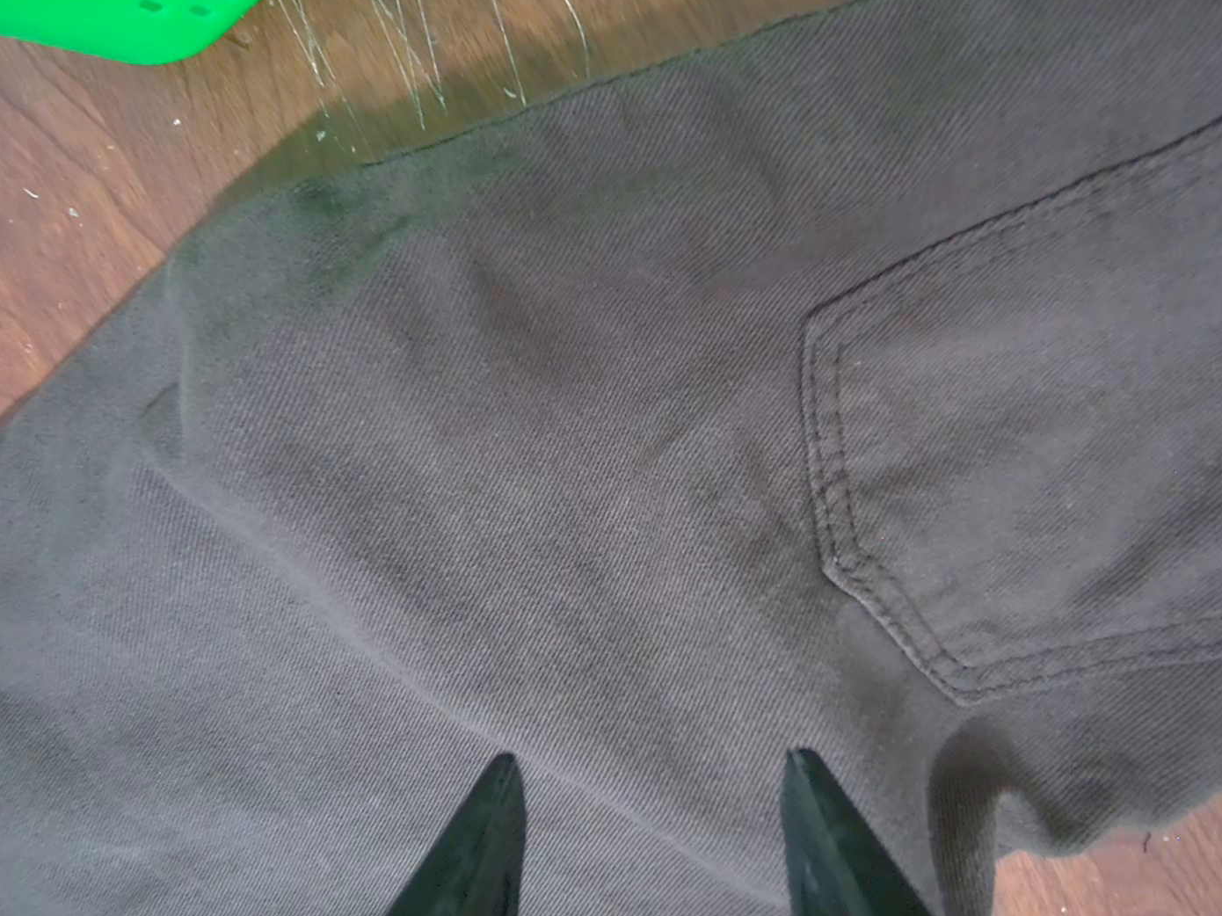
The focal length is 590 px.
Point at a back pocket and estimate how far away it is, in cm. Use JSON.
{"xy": [1095, 445], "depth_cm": 15.0}
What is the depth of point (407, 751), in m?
0.19
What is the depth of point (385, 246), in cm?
15.5
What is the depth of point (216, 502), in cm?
16.5
